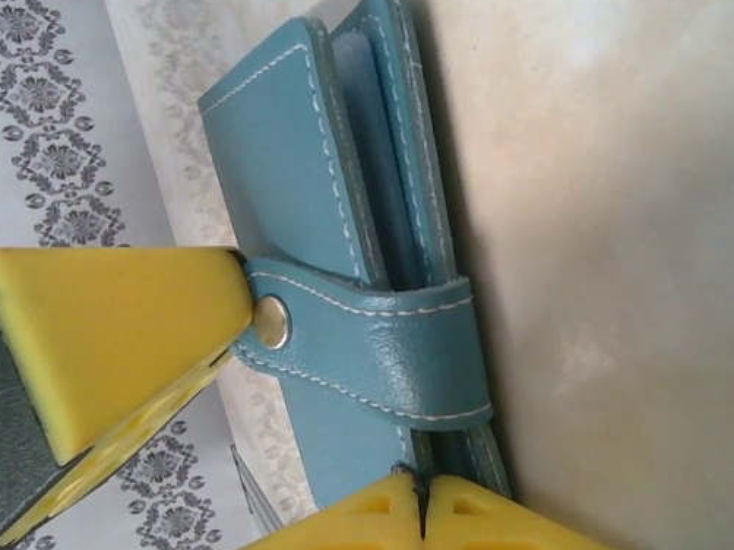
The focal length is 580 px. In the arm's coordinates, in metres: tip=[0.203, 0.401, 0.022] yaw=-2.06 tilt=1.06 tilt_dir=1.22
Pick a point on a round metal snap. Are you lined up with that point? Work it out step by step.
Round metal snap: pixel (271, 316)
Going straight down, the gripper lands at: (488, 476)
Error right in the image ≈ -0.035 m
Error up in the image ≈ 0.020 m
Image right, in the arm's axes = (cos(yaw), sin(yaw)) = (cos(-2.06), sin(-2.06)) = (-0.470, -0.883)
Image up, in the arm's axes = (-sin(yaw), cos(yaw)) = (0.883, -0.470)
Move = error right × image right + error up × image up = -0.035 × (-0.470, -0.883) + 0.020 × (0.883, -0.470) = (0.034, 0.022) m
Target = tip + move = (0.203, 0.401) + (0.034, 0.022) = (0.237, 0.423) m
Length of the move = √(0.034² + 0.022²) = 0.040 m
Lined up (within 0.02 m)? 0.040 ≥ 0.02, so no
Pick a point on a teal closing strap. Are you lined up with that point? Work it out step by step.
Teal closing strap: pixel (398, 353)
Going straight down, the gripper lands at: (488, 476)
Error right in the image ≈ -0.003 m
Error up in the image ≈ 0.030 m
Image right, in the arm's axes = (cos(yaw), sin(yaw)) = (cos(-2.06), sin(-2.06)) = (-0.470, -0.883)
Image up, in the arm's axes = (-sin(yaw), cos(yaw)) = (0.883, -0.470)
Move = error right × image right + error up × image up = -0.003 × (-0.470, -0.883) + 0.030 × (0.883, -0.470) = (0.028, -0.011) m
Target = tip + move = (0.203, 0.401) + (0.028, -0.011) = (0.231, 0.390) m
Length of the move = √(0.028² + (-0.011)²) = 0.030 m
Lined up (within 0.02 m)? 0.030 ≥ 0.02, so no
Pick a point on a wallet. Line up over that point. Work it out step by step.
Wallet: pixel (316, 123)
Going straight down, the gripper lands at: (488, 476)
Error right in the image ≈ -0.024 m
Error up in the image ≈ 0.056 m
Image right, in the arm's axes = (cos(yaw), sin(yaw)) = (cos(-2.06), sin(-2.06)) = (-0.470, -0.883)
Image up, in the arm's axes = (-sin(yaw), cos(yaw)) = (0.883, -0.470)
Move = error right × image right + error up × image up = -0.024 × (-0.470, -0.883) + 0.056 × (0.883, -0.470) = (0.061, -0.005) m
Target = tip + move = (0.203, 0.401) + (0.061, -0.005) = (0.264, 0.396) m
Length of the move = √(0.061² + (-0.005)²) = 0.061 m
Lined up before moving (within 0.02 m)? 0.061 ≥ 0.02, so no
